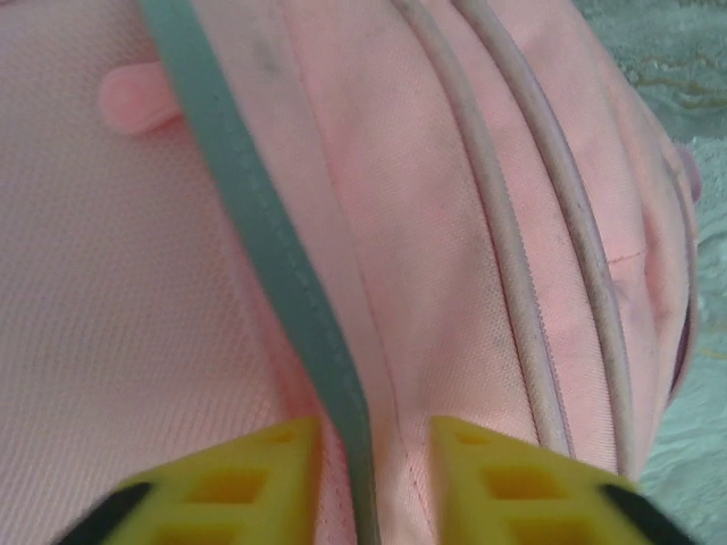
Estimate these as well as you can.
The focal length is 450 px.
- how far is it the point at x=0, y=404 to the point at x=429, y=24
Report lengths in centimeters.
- 12.2 centimeters
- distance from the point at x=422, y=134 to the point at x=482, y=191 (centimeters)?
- 2.1 centimeters
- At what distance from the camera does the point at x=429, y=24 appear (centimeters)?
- 10.6 centimeters
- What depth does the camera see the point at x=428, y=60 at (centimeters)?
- 10.6 centimeters
